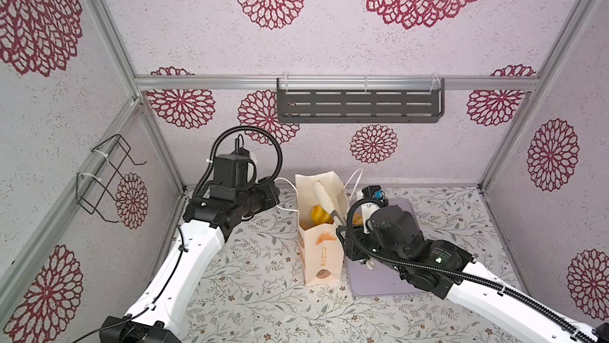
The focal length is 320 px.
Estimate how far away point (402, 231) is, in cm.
51.0
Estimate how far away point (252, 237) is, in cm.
109.2
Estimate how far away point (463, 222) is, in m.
1.135
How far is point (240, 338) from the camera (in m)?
0.874
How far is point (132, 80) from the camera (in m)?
0.922
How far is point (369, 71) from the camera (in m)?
0.946
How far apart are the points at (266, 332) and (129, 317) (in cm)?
50.3
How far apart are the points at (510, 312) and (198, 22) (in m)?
0.947
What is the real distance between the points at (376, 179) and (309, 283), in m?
0.524
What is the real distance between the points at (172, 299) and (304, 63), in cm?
74.5
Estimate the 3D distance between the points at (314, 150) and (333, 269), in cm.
46.1
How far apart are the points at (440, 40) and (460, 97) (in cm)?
20.5
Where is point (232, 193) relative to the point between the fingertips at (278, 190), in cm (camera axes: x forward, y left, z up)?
-21.2, 5.7, -2.3
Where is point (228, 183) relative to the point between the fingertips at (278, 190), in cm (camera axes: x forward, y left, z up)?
-21.7, 6.3, -0.4
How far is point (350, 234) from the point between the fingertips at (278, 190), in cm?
26.0
